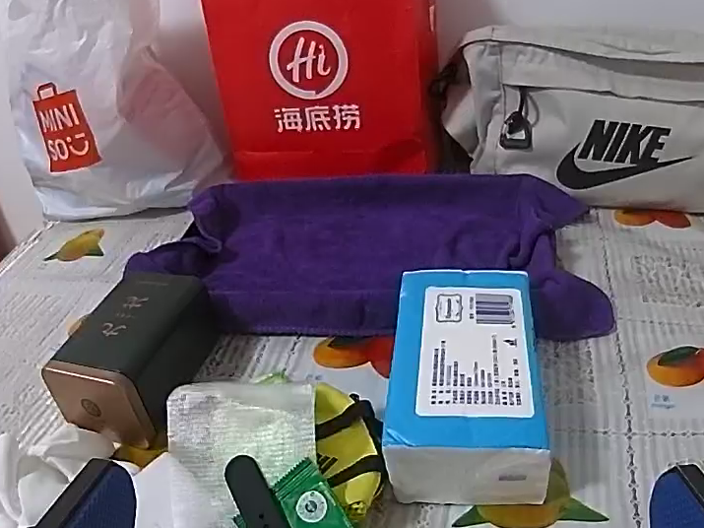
(1) After turning the image 90 degrees counterclockwise, is the blue tissue pack at pixel (466,432) below or above the grey Nike pouch at pixel (618,117)?
Solution: below
(2) Picture this frame reflected across its horizontal center line. On which side of the blue tissue pack at pixel (466,432), right or left, does the grey Nike pouch at pixel (618,117) land?
Solution: right
(3) Held at the same distance in front of a wrist camera, which would block more of the view, the grey Nike pouch at pixel (618,117) or the blue tissue pack at pixel (466,432)?
Solution: the grey Nike pouch
(4) Which would take more wrapping paper to cover completely, the white plastic bag at pixel (110,130) or the blue tissue pack at pixel (466,432)?
Solution: the white plastic bag
(5) If the screen darkens row by row starting at the bottom, which of the grey Nike pouch at pixel (618,117) or the blue tissue pack at pixel (466,432) goes dark first?
Solution: the blue tissue pack
(6) Compared with panning right, does panning the camera left carry more or less chance of the white plastic bag at pixel (110,130) blocking the middle of the view?
Solution: more
